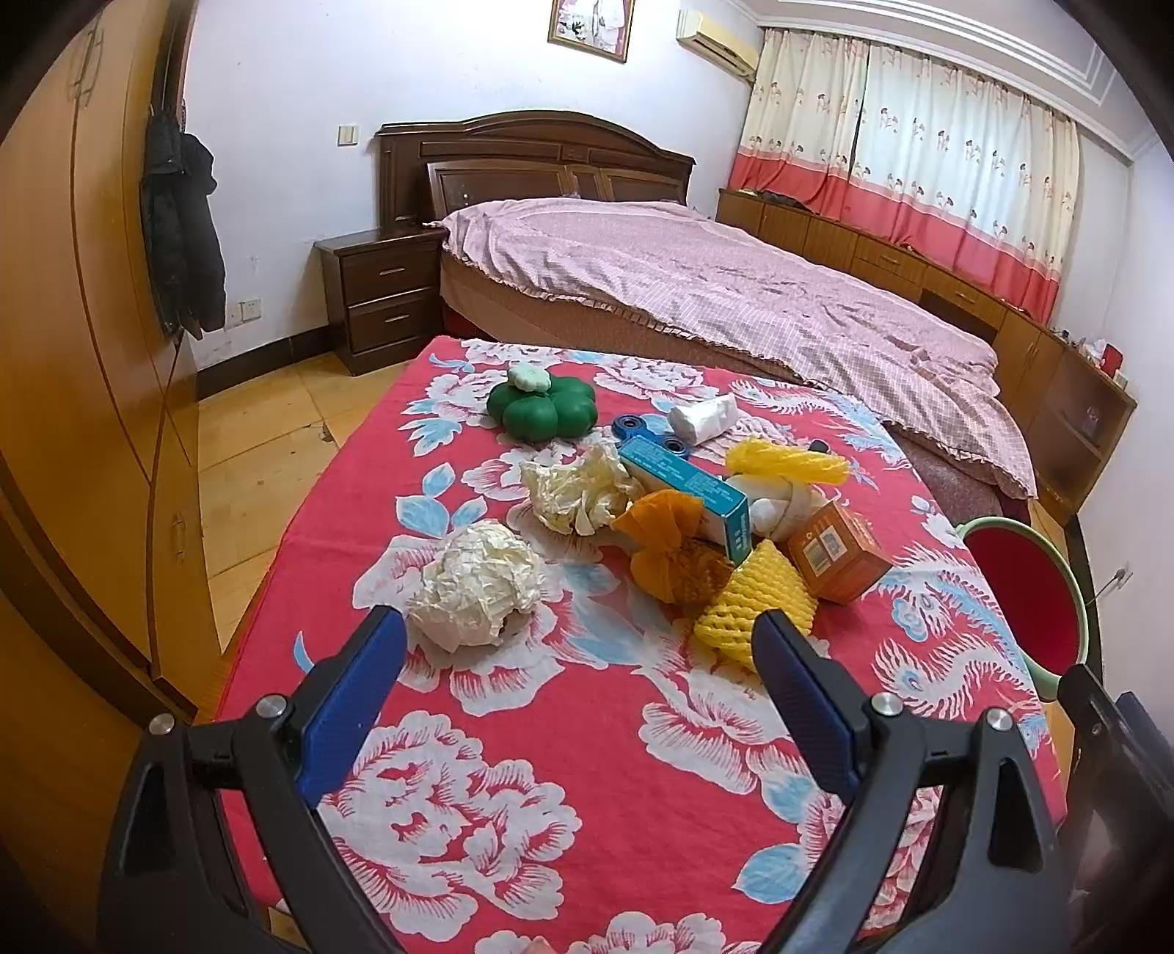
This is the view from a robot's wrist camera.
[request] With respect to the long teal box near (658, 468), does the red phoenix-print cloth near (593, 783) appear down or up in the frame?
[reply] down
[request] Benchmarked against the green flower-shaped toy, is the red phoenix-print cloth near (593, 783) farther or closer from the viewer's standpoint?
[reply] closer
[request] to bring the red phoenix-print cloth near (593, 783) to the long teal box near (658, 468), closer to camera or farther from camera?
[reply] farther
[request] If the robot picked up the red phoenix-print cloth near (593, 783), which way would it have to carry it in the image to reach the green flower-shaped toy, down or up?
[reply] up
